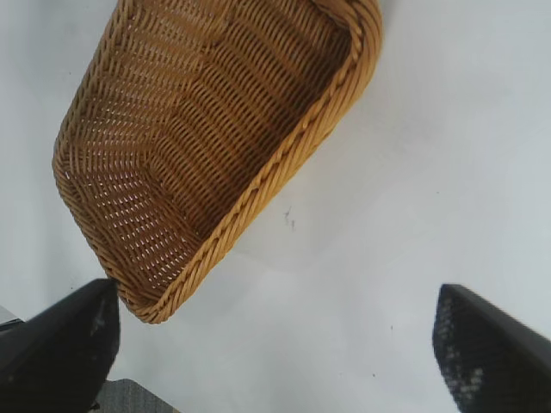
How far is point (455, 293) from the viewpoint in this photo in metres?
0.11

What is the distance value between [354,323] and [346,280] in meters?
0.03

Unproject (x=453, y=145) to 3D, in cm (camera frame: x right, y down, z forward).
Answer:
(11.2, -3.3, 28.5)

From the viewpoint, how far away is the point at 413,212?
301 millimetres

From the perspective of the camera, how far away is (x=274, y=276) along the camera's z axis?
368 mm

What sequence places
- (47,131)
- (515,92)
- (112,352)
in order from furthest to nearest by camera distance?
(47,131) > (515,92) > (112,352)

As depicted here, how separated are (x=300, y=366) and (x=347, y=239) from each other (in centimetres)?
11.6

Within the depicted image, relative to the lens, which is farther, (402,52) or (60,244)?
(60,244)

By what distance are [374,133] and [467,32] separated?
0.276ft

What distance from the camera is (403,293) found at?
1.015 ft

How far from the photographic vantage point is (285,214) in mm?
357

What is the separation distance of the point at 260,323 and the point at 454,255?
0.17 m

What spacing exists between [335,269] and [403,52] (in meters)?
0.16

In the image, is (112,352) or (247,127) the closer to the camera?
(112,352)

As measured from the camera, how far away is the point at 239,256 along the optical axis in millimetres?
386

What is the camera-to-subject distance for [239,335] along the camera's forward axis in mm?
394

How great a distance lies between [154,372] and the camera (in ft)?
1.52

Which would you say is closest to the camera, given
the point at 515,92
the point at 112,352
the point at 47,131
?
the point at 112,352

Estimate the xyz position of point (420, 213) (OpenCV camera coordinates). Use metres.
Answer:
(0.096, 0.011, 0.299)

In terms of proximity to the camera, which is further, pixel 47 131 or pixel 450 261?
pixel 47 131

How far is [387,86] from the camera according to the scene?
0.30 m

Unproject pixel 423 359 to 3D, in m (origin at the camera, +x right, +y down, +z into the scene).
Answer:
(0.099, 0.112, 0.305)

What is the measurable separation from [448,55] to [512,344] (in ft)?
0.78
